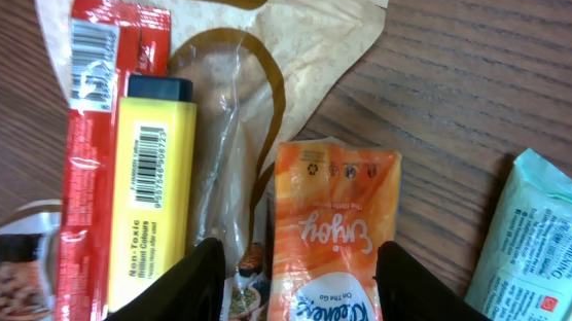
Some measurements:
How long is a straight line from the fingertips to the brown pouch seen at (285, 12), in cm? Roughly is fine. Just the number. 8
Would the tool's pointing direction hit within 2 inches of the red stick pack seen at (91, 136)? no
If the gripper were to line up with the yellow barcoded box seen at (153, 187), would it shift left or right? left
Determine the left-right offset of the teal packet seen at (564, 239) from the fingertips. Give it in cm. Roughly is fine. 9 right
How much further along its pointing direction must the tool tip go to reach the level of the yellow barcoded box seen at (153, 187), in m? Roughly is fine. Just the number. 0.02
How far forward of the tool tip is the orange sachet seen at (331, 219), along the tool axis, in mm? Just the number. 19
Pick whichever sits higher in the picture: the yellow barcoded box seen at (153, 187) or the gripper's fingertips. the yellow barcoded box seen at (153, 187)
